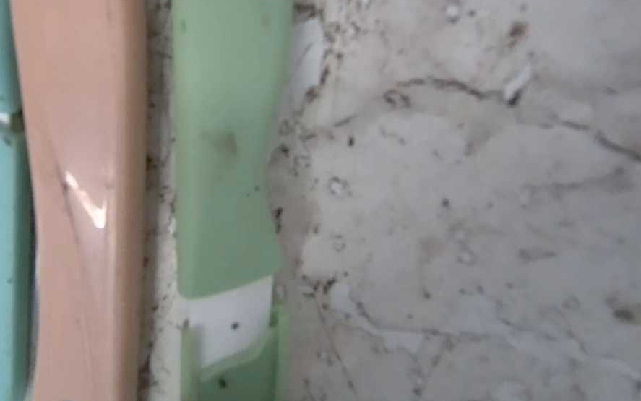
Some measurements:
(1) Distance, the surface at (287, 201) to the surface at (324, 157)?
Solution: roughly 1.0 centimetres
(2) Say the depth of the surface at (491, 171).
Solution: roughly 8.8 centimetres
(3) In this picture, how far from the camera is the surface at (576, 225)?
Solution: roughly 9.1 centimetres
(4) Guess how far the surface at (11, 285) is from the lens.
Solution: roughly 8.9 centimetres
(5) At what distance from the camera does the surface at (324, 157) appear?
Solution: roughly 8.7 centimetres
(6) Estimate how far from the lens the surface at (485, 250) is.
Solution: roughly 9.2 centimetres
(7) Does the gap between the lens and the surface at (301, 306) exceed 22 centimetres? Reply YES or NO.
Solution: NO
